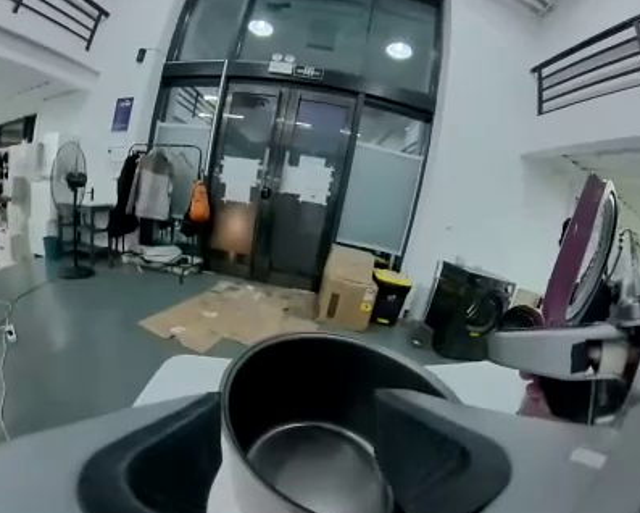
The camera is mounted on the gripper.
How far are the pot near 310,455 and the point at 203,202 from each other?
[1] 0.83 m [2] 2.63 m [3] 1.48 m
[2] 2.63 m

The pot near 310,455 nearer to the lens than the point at 428,128?
[1] Yes [2] No
[1] Yes

Let me know the depth of the point at 237,246.
[1] 5.62 m [2] 1.55 m [3] 2.95 m
[3] 2.95 m

From the camera, how far is the point at 203,202?
[1] 1.48 m [2] 3.96 m [3] 2.42 m
[3] 2.42 m

What's the length of the vector from the point at 102,131 to the point at 199,249?
[1] 1.23 m [2] 2.08 m
[2] 2.08 m

Depth estimate for the point at 102,131, please.
[1] 2.28 m [2] 1.44 m
[1] 2.28 m

I need to know if the point at 199,249 is closer than 6 m to the camera.
[1] Yes [2] No
[1] Yes

